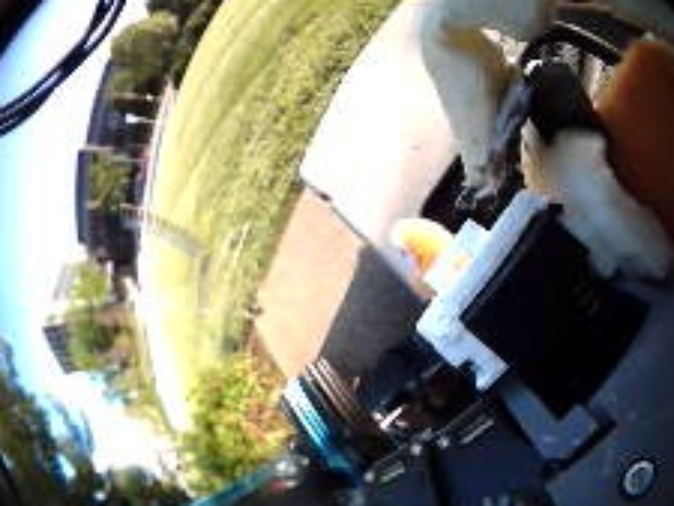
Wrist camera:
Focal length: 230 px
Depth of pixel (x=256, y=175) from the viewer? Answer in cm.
approx. 193.5 cm
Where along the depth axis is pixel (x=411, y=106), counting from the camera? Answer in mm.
approx. 399 mm
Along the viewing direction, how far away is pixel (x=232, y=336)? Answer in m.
approx. 2.467 m
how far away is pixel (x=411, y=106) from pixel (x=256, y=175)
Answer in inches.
approx. 71.2 in
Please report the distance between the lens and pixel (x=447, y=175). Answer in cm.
approx. 23.9 cm
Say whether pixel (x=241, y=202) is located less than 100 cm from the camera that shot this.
no
